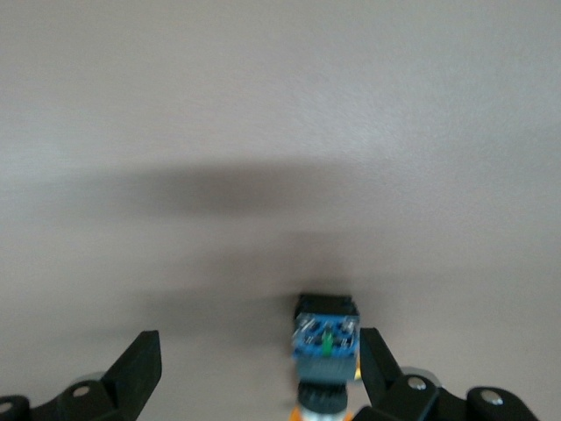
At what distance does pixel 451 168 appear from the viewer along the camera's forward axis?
0.183 m

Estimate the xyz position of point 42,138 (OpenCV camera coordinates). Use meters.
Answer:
(-0.135, -0.041, 0.189)

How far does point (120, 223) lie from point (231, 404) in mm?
131

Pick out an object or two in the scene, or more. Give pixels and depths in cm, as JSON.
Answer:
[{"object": "button", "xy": [325, 346], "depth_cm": 17.7}]

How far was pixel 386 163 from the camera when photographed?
0.603 feet

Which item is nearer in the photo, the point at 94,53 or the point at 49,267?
the point at 94,53

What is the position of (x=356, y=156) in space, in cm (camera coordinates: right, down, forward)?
(4.0, -3.0, 18.4)

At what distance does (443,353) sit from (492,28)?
7.08 inches

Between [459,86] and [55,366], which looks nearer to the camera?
[459,86]

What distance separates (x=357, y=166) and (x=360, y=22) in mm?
73

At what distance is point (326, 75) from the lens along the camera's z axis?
17.8 centimetres

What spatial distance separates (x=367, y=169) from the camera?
0.185 meters

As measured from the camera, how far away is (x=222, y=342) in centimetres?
20.5

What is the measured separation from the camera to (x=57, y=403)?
100 millimetres

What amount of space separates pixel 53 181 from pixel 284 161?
0.133 metres

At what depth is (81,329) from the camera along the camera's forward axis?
207mm

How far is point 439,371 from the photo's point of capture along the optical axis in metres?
0.202
